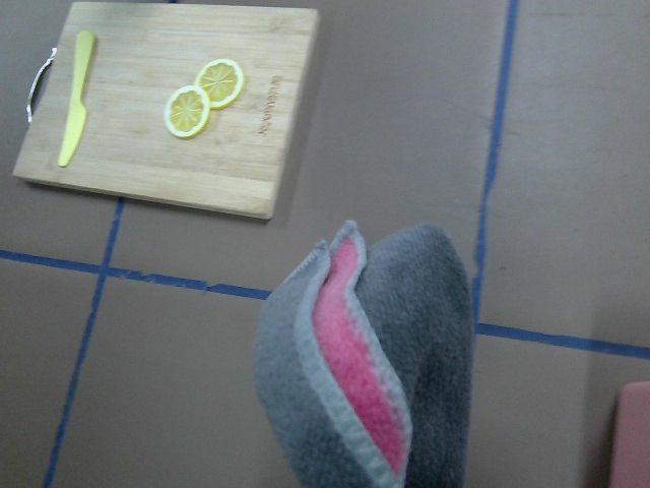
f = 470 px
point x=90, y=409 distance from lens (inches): 19.3
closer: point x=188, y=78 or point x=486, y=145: point x=486, y=145
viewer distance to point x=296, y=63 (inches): 20.2
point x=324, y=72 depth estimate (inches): 20.5
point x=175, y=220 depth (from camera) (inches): 20.4
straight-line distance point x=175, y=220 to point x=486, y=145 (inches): 13.3
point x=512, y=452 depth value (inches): 15.8
